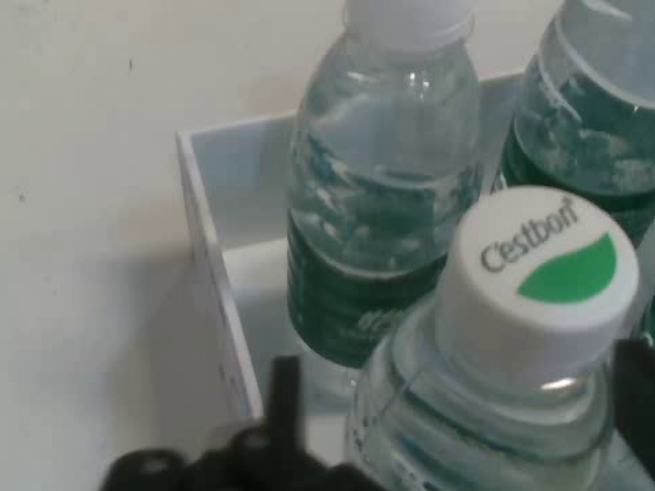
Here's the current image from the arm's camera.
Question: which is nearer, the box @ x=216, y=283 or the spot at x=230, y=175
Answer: That's the box @ x=216, y=283.

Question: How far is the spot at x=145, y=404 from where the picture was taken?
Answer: 32cm or so.

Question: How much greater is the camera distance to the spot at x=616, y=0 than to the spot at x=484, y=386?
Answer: The gap is 9cm.

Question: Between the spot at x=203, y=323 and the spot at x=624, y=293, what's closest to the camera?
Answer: The spot at x=624, y=293 is closer.

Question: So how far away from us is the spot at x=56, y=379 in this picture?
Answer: 33cm, roughly.

